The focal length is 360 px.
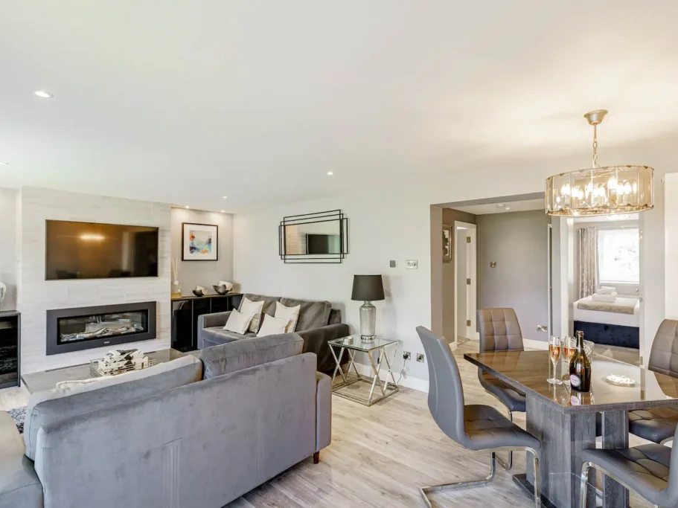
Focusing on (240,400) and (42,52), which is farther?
(240,400)

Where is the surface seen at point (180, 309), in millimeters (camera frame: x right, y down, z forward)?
(-2563, 891, 5940)

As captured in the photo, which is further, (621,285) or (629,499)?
(621,285)

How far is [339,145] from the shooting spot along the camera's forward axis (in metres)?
2.85

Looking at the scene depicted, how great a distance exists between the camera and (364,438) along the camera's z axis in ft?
9.94

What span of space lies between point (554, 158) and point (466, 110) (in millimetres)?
1582

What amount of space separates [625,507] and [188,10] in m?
3.23

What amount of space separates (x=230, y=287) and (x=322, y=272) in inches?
84.0

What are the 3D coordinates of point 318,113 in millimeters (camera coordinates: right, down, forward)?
(-121, -858, 2223)

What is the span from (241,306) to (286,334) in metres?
3.30

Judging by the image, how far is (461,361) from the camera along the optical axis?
16.8 ft

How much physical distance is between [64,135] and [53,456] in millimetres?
2143

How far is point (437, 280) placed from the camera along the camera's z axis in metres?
4.22

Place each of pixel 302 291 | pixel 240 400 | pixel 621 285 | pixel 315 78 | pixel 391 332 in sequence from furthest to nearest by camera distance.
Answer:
pixel 621 285
pixel 302 291
pixel 391 332
pixel 240 400
pixel 315 78

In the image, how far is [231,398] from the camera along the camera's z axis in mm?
2092

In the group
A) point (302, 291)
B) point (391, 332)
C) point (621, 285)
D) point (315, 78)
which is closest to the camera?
point (315, 78)

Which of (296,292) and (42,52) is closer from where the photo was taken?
(42,52)

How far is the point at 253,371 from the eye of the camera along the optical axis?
7.29 feet

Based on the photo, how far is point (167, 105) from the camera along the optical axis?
211cm

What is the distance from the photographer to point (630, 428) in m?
2.22

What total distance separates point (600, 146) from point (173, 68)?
10.3ft

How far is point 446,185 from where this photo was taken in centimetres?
400

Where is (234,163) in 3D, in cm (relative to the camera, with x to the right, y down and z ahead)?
(-95, -83, 336)
